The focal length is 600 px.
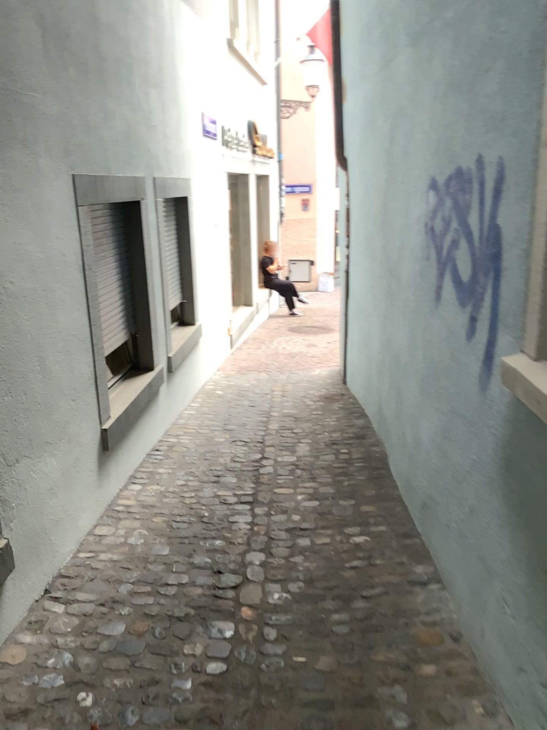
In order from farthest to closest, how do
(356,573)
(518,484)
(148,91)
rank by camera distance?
(148,91), (356,573), (518,484)

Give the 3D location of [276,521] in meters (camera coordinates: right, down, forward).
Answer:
(0.02, 0.88, 3.22)

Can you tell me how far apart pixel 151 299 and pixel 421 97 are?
2.25 metres

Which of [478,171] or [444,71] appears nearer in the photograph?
[478,171]

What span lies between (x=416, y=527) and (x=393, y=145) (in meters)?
2.18

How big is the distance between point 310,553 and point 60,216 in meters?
1.95

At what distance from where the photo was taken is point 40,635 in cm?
231

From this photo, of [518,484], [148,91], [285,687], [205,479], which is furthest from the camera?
[148,91]

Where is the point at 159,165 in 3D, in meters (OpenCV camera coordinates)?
(-0.82, -1.39, 4.39)

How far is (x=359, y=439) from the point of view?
444cm

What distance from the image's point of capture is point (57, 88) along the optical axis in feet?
8.88

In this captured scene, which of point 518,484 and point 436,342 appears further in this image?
point 436,342

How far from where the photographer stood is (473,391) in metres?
2.30

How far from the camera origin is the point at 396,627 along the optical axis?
2.36 meters

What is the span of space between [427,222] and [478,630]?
1.77 meters

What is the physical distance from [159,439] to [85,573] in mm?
1742

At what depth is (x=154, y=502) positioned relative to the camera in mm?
3445

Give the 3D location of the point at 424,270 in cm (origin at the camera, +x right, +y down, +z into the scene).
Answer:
(75, -43, 299)

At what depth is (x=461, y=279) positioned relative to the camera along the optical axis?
7.88ft

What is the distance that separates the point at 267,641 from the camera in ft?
7.60

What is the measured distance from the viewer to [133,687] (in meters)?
2.09

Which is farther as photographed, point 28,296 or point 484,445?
point 28,296

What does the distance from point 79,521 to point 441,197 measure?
2.27 metres
